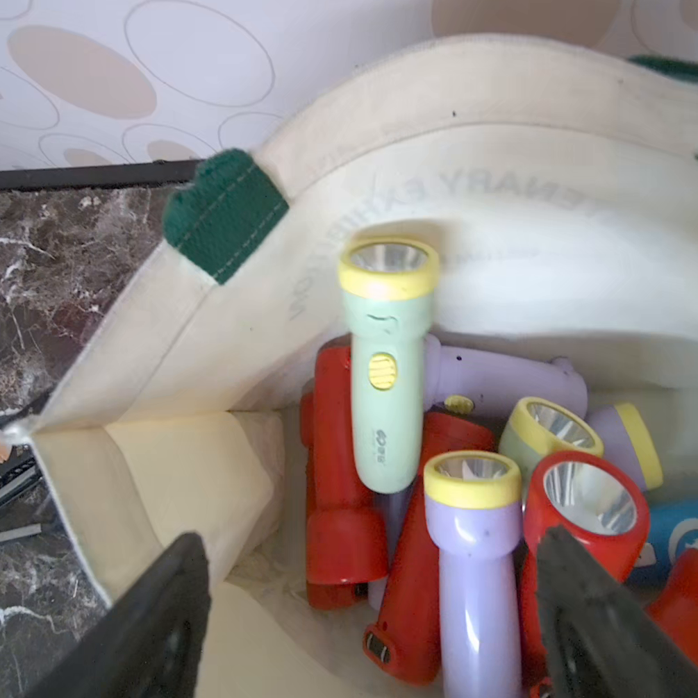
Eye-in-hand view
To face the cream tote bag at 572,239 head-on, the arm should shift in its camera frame up.
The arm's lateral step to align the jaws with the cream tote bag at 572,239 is 3 inches to the right.
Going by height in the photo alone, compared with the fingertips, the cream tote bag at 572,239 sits higher.
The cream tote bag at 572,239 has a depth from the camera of 8 inches.
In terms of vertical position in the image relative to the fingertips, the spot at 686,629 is further down.
